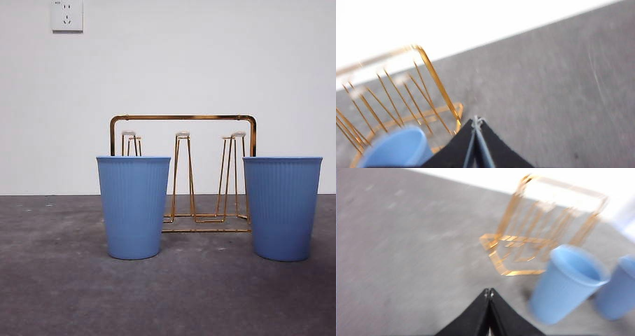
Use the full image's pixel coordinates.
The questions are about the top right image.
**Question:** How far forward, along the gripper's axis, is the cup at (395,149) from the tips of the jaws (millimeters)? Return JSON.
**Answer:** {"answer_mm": 148}

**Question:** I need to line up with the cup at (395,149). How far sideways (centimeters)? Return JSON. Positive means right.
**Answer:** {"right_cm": -11.1}

